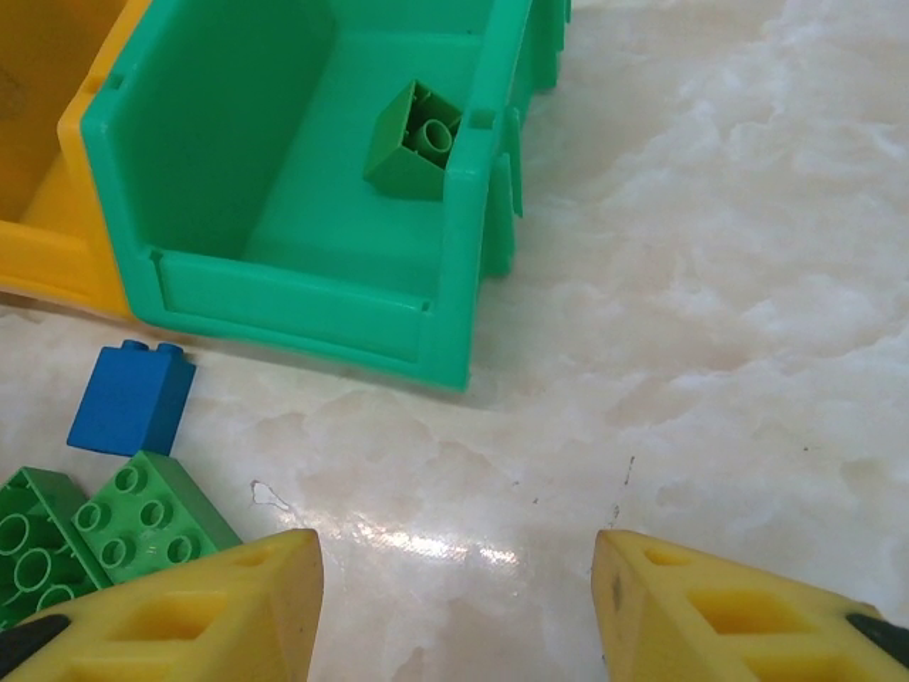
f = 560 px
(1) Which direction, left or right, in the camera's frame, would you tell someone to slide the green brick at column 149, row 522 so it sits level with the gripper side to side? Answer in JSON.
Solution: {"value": "right"}
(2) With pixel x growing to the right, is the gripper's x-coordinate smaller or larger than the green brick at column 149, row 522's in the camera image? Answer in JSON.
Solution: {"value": "larger"}
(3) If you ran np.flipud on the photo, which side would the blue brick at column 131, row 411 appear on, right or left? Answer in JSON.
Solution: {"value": "left"}
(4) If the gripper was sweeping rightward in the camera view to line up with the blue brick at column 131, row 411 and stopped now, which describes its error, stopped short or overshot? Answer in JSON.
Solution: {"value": "overshot"}
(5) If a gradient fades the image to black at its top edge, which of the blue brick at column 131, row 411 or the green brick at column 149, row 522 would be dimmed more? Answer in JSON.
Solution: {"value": "the blue brick"}
